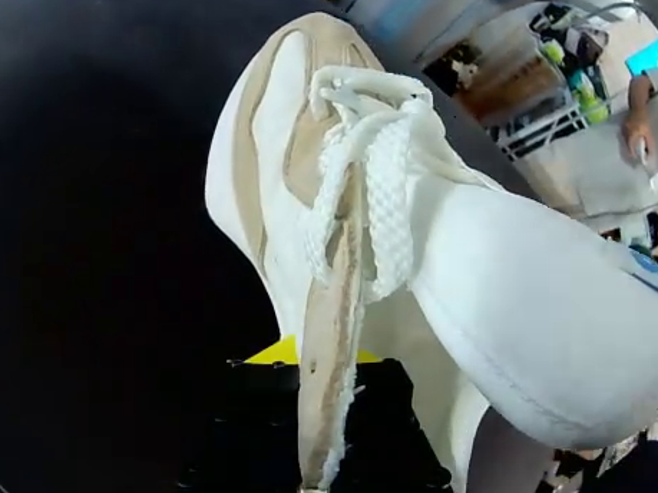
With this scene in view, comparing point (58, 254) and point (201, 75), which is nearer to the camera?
point (58, 254)

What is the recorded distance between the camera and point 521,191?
0.458 m

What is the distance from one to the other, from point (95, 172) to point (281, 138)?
0.194 metres

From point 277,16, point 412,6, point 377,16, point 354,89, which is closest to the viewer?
point 354,89

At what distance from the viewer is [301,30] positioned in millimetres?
111

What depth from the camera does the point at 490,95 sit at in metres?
1.646

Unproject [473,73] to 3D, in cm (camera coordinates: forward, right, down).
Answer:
(172.6, 105.6, -119.4)

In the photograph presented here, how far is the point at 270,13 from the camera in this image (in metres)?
0.298

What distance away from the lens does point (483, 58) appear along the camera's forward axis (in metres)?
1.713

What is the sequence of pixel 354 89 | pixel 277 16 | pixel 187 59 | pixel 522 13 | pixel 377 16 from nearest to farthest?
pixel 354 89 < pixel 187 59 < pixel 277 16 < pixel 377 16 < pixel 522 13

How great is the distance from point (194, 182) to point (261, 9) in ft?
0.855

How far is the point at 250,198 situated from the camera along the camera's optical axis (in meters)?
0.118

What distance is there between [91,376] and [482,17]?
939 millimetres

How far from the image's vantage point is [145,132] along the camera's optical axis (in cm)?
21.3

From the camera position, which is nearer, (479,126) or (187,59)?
(187,59)

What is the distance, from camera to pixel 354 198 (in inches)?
3.08

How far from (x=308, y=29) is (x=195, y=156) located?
16.1cm

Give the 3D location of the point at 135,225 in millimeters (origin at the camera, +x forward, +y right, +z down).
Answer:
(201, -149, -13)

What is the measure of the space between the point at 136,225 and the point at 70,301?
0.084 meters

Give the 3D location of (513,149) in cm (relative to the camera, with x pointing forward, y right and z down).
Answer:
(169.0, 125.4, -61.2)

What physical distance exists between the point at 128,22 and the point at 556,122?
2.062 metres

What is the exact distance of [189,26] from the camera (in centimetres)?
24.6

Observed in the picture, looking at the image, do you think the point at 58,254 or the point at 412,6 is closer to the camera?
the point at 58,254
